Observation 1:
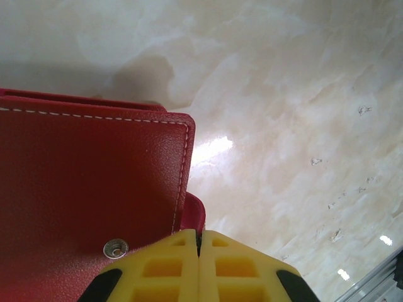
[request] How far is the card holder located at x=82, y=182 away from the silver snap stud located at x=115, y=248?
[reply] 0.029 meters
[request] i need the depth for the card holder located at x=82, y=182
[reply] 0.082 meters
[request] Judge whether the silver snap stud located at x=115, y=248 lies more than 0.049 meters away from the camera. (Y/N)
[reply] Y
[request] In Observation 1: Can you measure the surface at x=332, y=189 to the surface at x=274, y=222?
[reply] 0.059 meters
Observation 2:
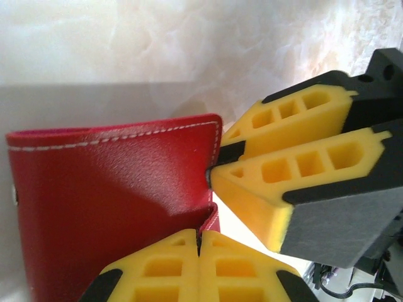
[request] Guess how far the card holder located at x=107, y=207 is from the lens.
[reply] 0.076 meters
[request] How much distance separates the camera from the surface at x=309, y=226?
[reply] 0.084 meters
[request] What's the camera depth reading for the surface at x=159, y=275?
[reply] 0.072 meters
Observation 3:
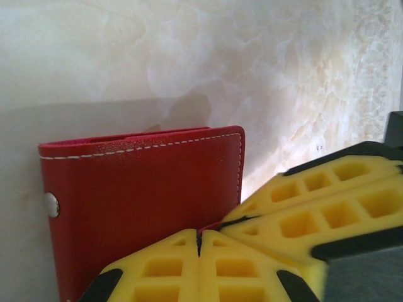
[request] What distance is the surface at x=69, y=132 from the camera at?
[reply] 0.076 meters
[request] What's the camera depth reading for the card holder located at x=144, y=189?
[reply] 0.077 meters
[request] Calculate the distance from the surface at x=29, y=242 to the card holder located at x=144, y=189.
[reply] 0.036 meters
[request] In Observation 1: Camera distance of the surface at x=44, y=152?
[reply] 0.075 meters
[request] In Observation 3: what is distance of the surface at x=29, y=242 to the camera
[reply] 0.072 meters
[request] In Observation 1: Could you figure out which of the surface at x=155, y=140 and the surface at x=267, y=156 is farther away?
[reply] the surface at x=267, y=156
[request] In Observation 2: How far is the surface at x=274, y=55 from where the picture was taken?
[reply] 0.157 meters
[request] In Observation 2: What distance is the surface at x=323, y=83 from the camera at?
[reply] 0.110 meters
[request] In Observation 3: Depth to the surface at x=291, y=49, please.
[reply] 0.169 meters
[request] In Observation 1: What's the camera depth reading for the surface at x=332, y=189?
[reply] 0.191 meters
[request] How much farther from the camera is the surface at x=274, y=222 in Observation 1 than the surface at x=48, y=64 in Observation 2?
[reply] 0.102 meters
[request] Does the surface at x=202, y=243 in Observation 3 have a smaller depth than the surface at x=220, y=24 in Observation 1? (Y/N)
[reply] Y
